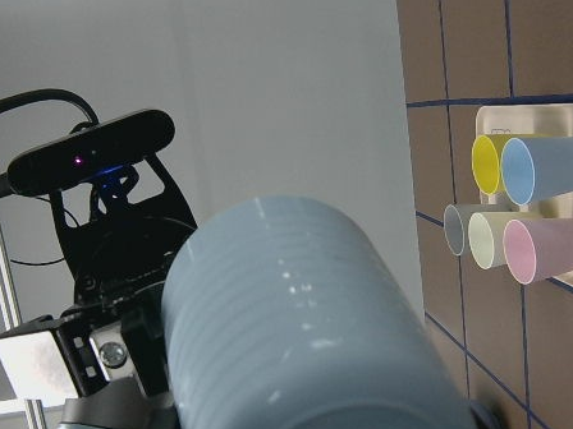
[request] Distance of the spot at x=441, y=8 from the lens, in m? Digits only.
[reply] 1.034
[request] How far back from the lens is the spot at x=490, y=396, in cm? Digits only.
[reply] 107.2
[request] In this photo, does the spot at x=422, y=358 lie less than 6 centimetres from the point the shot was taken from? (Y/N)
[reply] N.
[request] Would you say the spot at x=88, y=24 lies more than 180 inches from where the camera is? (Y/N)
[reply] N.
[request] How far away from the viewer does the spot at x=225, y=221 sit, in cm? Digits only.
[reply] 16.2
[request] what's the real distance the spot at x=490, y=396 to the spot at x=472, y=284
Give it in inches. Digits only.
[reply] 8.0
